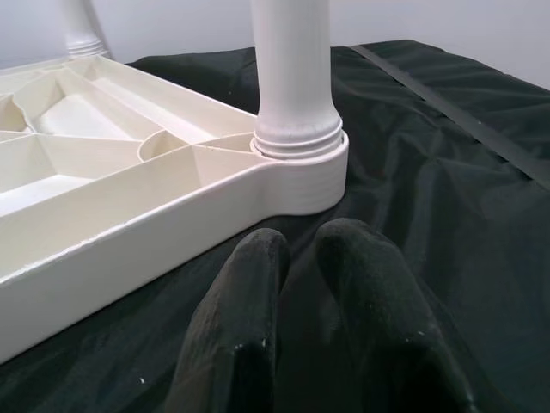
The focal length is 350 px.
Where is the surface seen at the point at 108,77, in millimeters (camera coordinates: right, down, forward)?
(-187, -139, 388)

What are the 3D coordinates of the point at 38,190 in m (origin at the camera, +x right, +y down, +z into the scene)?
(-0.147, -0.007, 0.214)

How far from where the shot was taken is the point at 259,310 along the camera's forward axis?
6.1cm

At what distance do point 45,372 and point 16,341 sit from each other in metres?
0.015

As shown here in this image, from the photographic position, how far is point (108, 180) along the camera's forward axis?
167mm

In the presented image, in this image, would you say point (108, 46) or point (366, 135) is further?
point (108, 46)

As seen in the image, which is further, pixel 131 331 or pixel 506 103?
pixel 506 103

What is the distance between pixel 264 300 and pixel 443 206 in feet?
0.453

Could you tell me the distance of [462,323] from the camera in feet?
0.384

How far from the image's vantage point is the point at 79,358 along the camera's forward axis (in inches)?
4.66

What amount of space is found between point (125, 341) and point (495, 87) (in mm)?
362

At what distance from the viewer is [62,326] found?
0.126m

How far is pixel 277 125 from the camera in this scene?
154mm

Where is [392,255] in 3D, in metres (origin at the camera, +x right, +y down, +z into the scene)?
(0.024, 0.011, 0.072)

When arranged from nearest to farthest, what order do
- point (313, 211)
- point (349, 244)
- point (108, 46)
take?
point (349, 244) < point (313, 211) < point (108, 46)

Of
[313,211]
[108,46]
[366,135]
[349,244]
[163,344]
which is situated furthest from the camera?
[108,46]

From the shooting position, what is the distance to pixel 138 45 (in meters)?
0.498

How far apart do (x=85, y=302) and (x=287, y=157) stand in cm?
9.8

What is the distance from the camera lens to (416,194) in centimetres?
18.1

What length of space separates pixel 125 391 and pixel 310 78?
0.131 meters

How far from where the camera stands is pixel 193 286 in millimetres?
139

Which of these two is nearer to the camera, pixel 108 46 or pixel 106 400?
pixel 106 400

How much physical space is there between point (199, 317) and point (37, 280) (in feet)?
0.271
